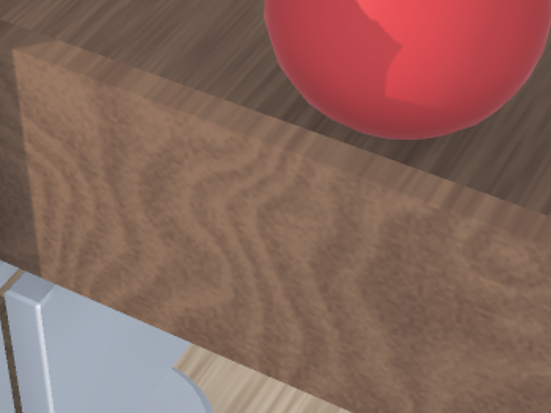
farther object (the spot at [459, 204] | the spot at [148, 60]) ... the spot at [148, 60]
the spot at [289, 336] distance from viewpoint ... 34.1 centimeters
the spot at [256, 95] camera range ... 43.0 centimeters
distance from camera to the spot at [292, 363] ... 34.7 centimeters
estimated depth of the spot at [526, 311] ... 29.7 centimeters
